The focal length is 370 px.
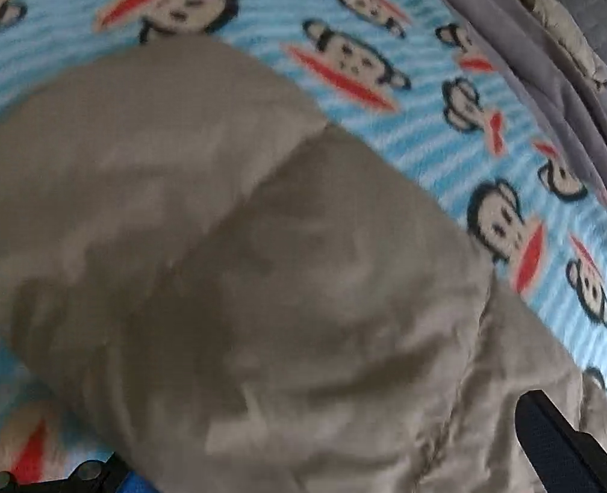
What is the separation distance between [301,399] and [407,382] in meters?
0.033

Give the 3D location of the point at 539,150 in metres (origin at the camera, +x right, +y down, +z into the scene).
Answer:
(0.197, -0.088, 0.262)

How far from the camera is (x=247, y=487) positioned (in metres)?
0.072

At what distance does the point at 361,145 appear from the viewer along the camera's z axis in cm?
13.7

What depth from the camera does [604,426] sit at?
132mm

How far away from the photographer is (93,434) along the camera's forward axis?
3.22 inches

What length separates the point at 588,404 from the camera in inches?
5.29

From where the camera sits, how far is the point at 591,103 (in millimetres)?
370

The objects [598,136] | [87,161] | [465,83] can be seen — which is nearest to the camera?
[87,161]

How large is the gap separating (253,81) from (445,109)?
142mm

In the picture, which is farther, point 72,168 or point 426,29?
point 426,29

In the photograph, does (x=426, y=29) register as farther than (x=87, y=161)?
Yes

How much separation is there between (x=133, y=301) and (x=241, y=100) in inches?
2.98

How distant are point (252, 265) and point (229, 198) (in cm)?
2.2

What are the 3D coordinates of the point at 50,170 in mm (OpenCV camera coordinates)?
(-74, -23, 88)

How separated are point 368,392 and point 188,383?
47 millimetres

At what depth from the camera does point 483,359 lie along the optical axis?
115 millimetres

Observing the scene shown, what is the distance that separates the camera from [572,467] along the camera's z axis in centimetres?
5.6

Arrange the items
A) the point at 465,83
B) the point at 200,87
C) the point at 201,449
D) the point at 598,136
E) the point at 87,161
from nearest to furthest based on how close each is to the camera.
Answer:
the point at 201,449
the point at 87,161
the point at 200,87
the point at 465,83
the point at 598,136

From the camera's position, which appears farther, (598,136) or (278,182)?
(598,136)

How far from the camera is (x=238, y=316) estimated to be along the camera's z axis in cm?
9.0

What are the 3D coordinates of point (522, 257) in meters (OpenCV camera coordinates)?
(0.125, 0.004, 0.187)

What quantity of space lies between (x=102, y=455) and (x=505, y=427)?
132mm
